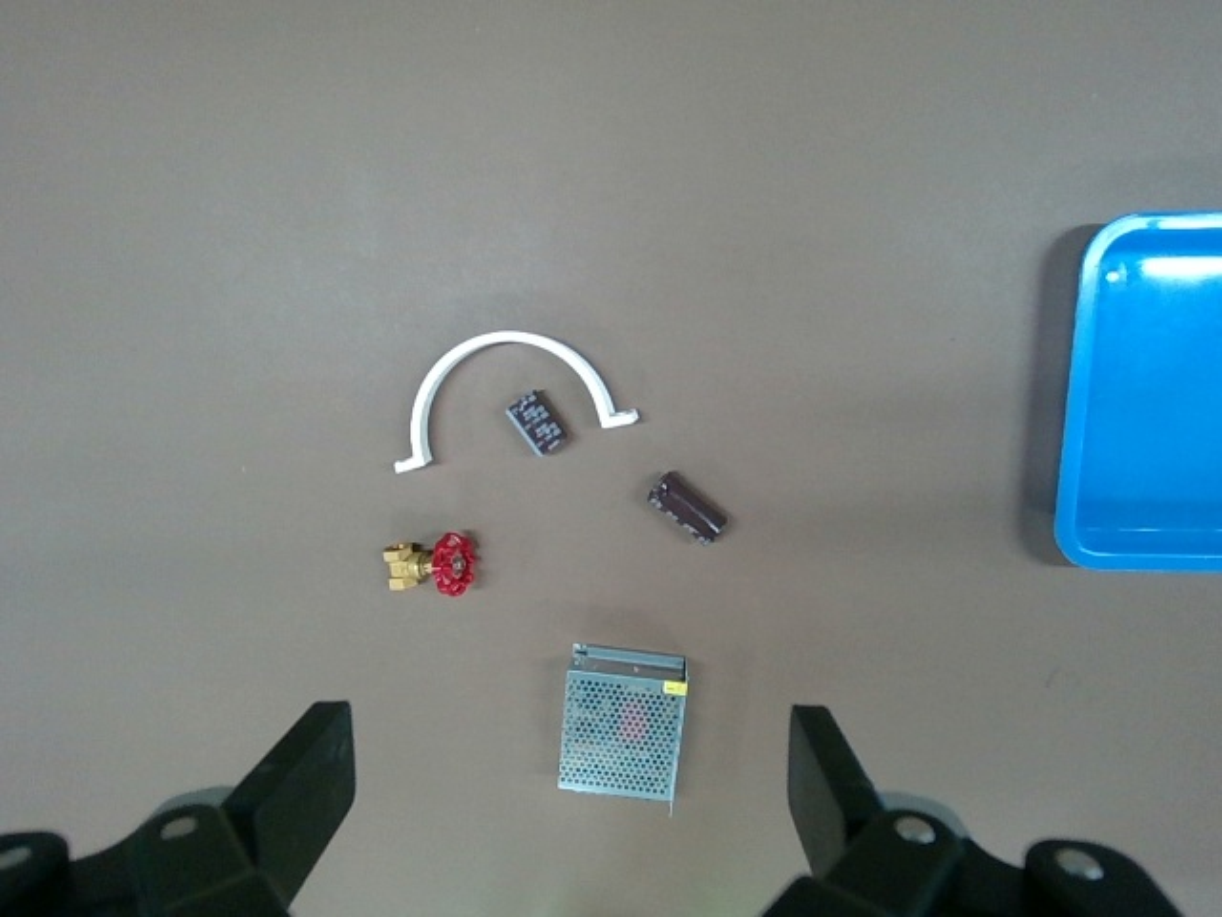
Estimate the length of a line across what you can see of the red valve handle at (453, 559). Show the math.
Physical span ≈ 5.1 cm
Edges: (453, 533), (453, 597)
Span in the image = 597 - 533 = 64 px
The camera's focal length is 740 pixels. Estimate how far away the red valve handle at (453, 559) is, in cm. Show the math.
Depth = focal length · physical span / span in the image = 740 · 5.1 / 64 = 59.0 cm
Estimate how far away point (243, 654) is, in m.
0.66
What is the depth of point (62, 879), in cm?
9.9
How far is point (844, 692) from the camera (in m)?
0.63
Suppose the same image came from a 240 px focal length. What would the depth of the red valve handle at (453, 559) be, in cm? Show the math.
Depth = focal length · physical span / span in the image = 240 · 5.1 / 64 = 19.1 cm
